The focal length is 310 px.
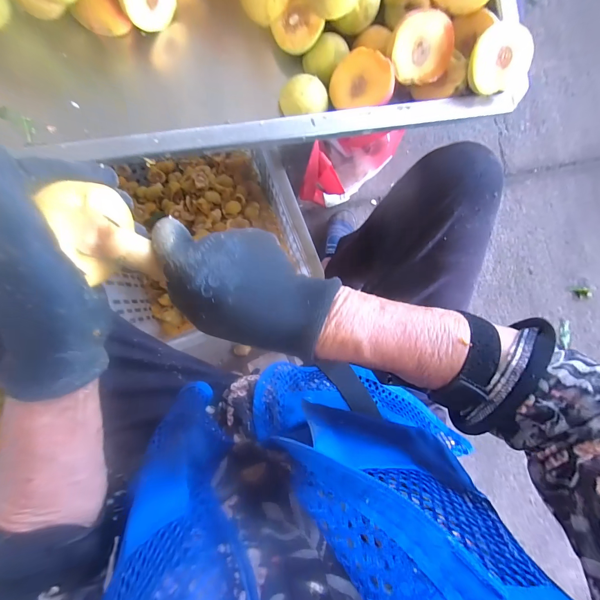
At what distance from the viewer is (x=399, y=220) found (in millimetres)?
395

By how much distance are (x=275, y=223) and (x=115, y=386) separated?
0.447 metres

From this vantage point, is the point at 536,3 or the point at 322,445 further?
the point at 536,3

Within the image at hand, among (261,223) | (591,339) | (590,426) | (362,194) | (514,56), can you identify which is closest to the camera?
(590,426)

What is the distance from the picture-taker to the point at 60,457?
193mm

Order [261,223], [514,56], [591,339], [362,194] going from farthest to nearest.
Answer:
1. [591,339]
2. [362,194]
3. [261,223]
4. [514,56]

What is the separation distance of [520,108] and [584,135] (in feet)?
0.761

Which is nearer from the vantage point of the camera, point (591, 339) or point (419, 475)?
point (419, 475)

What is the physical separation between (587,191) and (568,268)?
0.233m

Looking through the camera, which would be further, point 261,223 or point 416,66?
point 261,223

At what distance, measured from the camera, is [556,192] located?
0.867 m

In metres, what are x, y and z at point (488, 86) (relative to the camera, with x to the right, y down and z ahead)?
(0.202, -0.228, 0.335)

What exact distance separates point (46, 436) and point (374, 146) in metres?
0.674

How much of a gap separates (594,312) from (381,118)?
972 mm

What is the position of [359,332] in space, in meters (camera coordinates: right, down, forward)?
(0.039, 0.021, 0.207)

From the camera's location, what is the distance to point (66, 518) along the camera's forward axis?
0.203 meters

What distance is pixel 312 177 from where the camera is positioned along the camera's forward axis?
55.5 centimetres

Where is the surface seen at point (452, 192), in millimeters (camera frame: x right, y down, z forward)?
(171, -120, 350)

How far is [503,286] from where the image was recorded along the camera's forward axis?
855 mm

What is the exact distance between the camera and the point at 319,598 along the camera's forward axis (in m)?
0.151

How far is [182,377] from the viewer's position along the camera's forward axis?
0.387 metres

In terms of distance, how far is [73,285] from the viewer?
172 millimetres

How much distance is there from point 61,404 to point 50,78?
398 millimetres
